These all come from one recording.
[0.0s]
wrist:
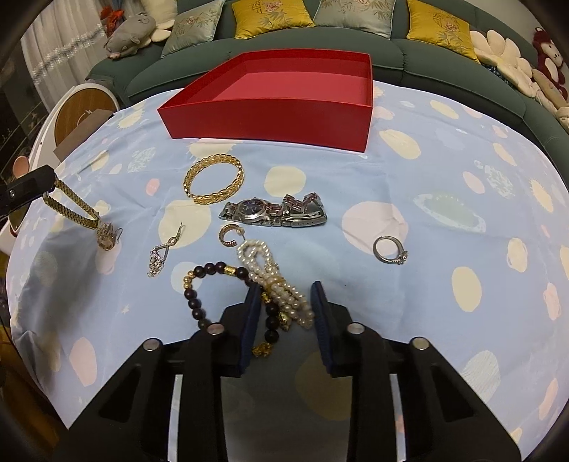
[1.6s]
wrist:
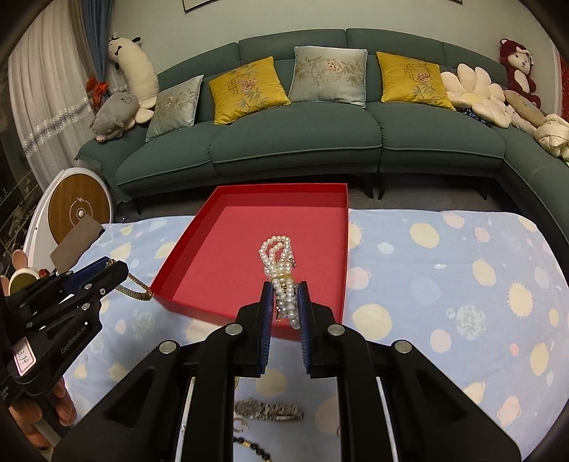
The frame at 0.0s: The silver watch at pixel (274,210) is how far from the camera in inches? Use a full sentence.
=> Measured from the camera, the silver watch at pixel (274,210) is 6.2 inches away.
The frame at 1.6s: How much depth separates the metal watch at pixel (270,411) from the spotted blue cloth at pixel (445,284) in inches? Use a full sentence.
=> The depth offset of the spotted blue cloth at pixel (445,284) relative to the metal watch at pixel (270,411) is 2.5 inches.
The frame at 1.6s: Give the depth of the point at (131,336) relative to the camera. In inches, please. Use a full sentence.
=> The distance from the camera to the point at (131,336) is 9.5 inches.
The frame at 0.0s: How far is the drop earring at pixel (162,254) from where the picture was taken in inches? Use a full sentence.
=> In camera coordinates, the drop earring at pixel (162,254) has a depth of 6.0 inches.
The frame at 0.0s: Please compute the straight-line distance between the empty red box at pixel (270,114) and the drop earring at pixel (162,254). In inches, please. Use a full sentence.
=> The empty red box at pixel (270,114) and the drop earring at pixel (162,254) sit about 6.1 inches from each other.
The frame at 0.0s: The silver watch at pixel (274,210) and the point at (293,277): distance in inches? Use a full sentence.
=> The estimated distance from the point at (293,277) to the silver watch at pixel (274,210) is 2.0 inches.
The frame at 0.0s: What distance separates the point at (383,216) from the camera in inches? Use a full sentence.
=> Measured from the camera, the point at (383,216) is 5.8 inches away.
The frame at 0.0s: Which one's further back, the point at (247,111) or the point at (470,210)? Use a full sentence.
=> Of the point at (247,111) and the point at (470,210), the one farther from the camera is the point at (247,111).
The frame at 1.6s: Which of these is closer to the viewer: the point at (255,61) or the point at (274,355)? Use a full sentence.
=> Checking the point at (255,61) against the point at (274,355), the one with less depth is the point at (274,355).
